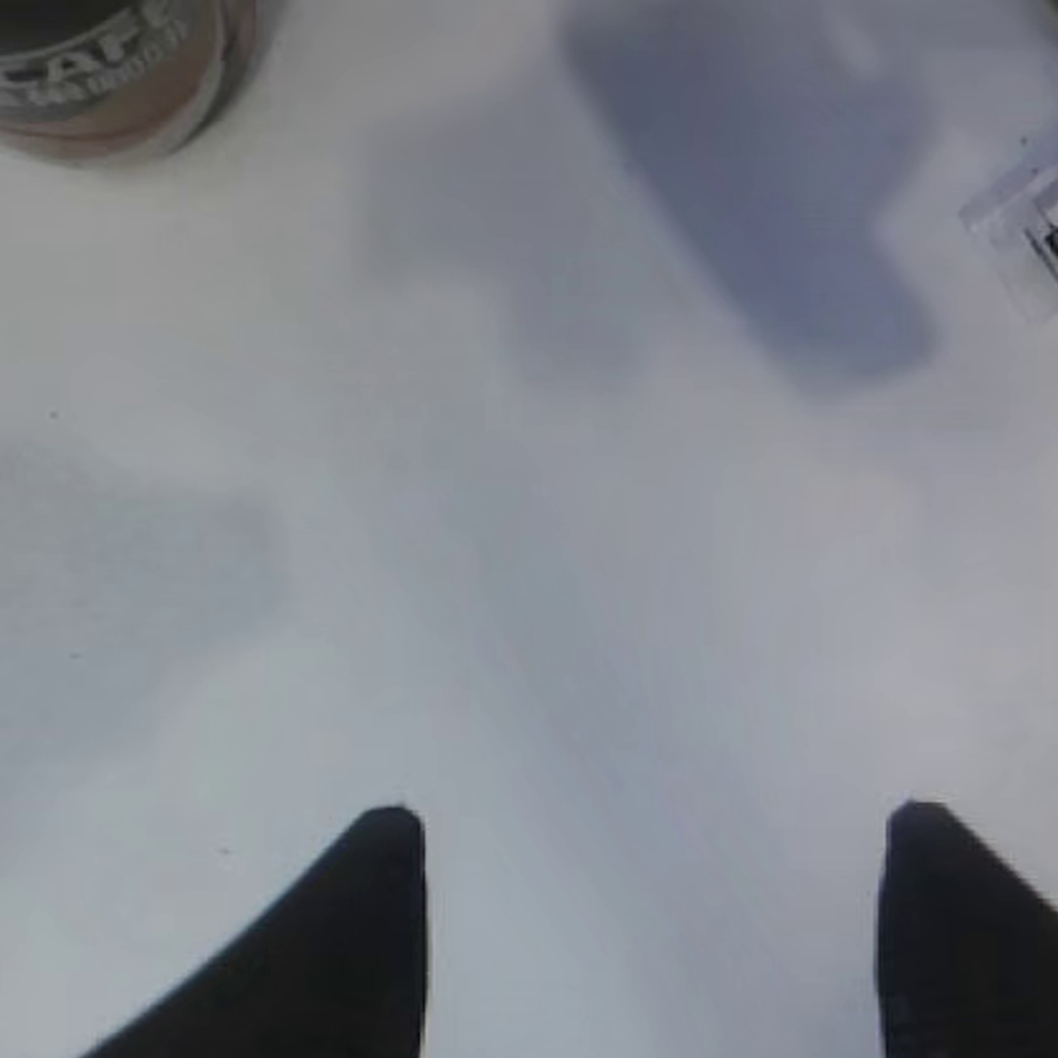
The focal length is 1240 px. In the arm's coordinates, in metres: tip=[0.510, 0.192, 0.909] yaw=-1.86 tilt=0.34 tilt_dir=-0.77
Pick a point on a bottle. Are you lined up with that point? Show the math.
Bottle: at (67, 77)
Spot straight below the gripper: (538, 677)
Gap right in the picture ≈ -0.074 m
Gap up in the picture ≈ 0.098 m
Picture right, in the arm's axes = (cos(yaw), sin(yaw)) = (cos(-1.86), sin(-1.86)) = (-0.285, -0.958)
Picture up, in the arm's axes = (-sin(yaw), cos(yaw)) = (0.958, -0.285)
Move = gap right × picture right + gap up × picture up = -0.074 × (-0.285, -0.958) + 0.098 × (0.958, -0.285) = (0.115, 0.043) m
Target = tip + move = (0.510, 0.192) + (0.115, 0.043) = (0.625, 0.235) m
Distance to move = √(0.115² + 0.043²) = 0.123 m
Lined up (within 0.02 m)? 0.123 ≥ 0.02, so no
